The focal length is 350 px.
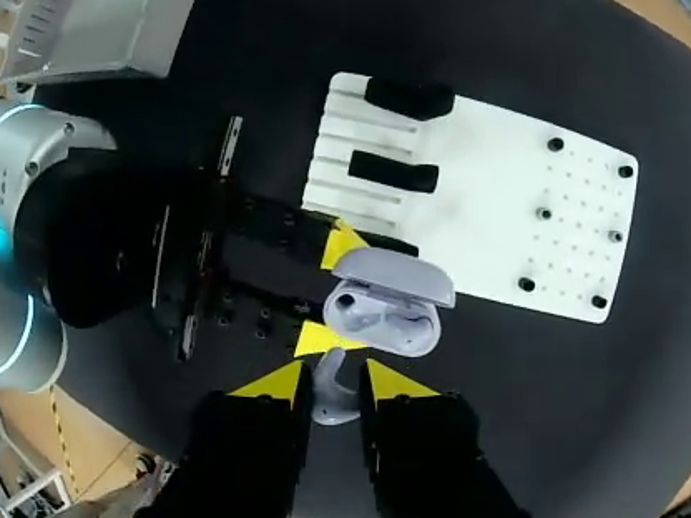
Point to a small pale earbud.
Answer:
(334,397)

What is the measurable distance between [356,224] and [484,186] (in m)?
0.109

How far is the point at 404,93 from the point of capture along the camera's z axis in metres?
0.239

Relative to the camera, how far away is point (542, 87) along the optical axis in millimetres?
250

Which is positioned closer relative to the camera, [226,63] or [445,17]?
[445,17]

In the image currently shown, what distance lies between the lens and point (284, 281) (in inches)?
12.08

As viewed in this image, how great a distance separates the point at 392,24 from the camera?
0.264 metres

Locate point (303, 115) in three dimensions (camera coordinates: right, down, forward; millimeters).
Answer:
(-37, -125, 288)

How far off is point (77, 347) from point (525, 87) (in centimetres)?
60.6

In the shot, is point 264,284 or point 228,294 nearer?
point 228,294

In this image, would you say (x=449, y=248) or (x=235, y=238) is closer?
(x=449, y=248)

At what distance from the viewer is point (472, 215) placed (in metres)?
0.269

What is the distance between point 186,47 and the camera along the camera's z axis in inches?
11.66

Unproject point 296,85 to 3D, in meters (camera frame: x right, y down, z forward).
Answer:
(-0.044, -0.155, 0.285)

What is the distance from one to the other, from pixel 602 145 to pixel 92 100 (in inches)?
22.14

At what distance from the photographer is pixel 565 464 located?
11.29 inches

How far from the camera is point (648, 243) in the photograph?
24.8 cm

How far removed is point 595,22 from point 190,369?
1.843 feet
